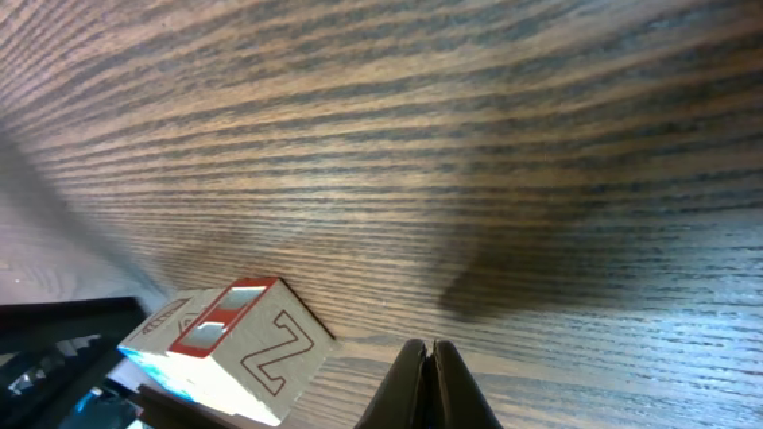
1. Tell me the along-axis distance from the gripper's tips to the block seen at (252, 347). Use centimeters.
Approx. 2.2 cm
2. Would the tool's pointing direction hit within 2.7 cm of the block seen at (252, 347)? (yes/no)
No
